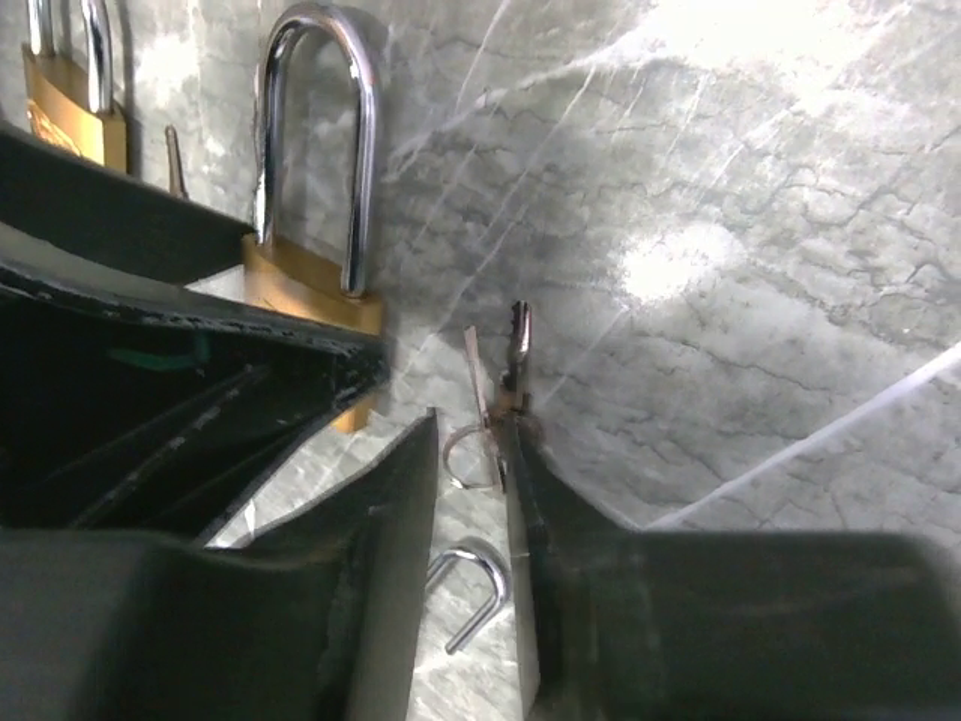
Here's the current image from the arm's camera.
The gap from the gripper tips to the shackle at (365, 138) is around 0.079 metres.
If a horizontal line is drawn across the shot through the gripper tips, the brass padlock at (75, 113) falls above it.
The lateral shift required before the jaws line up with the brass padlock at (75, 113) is 0.154 metres to the left.
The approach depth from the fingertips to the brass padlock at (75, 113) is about 0.131 metres.
